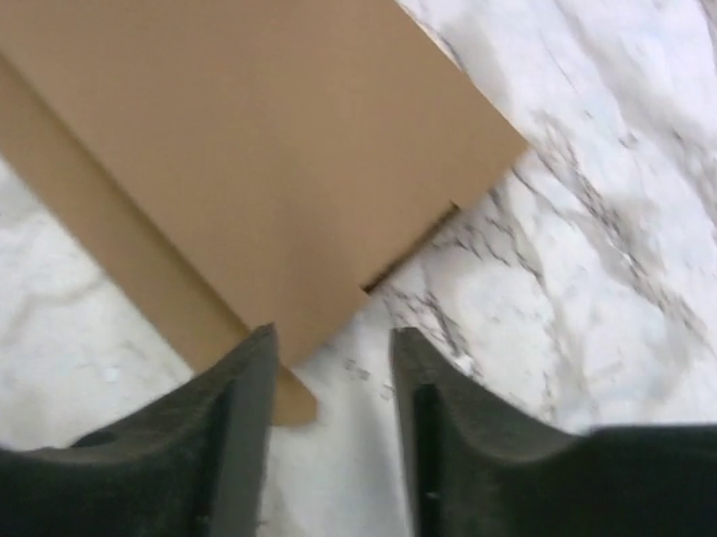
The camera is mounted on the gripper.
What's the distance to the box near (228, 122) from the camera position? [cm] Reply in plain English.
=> The distance from the camera to the box near (228, 122) is 20.0 cm.
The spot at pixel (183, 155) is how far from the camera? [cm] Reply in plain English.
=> In this image, the depth of the spot at pixel (183, 155) is roughly 19.7 cm.
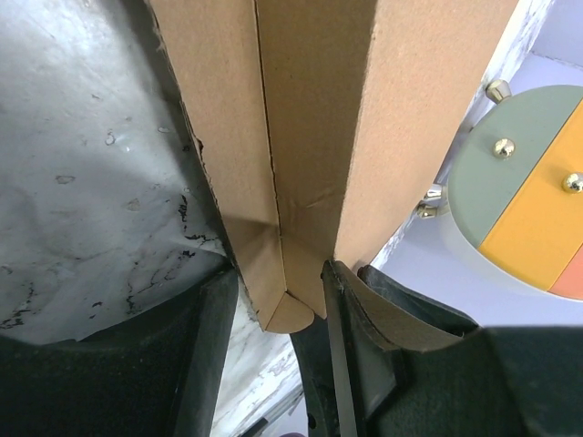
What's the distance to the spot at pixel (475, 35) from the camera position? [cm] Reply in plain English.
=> The distance from the camera to the spot at pixel (475, 35) is 12.4 cm.
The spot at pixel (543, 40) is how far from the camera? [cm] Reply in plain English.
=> In this image, the depth of the spot at pixel (543, 40) is roughly 62.5 cm.
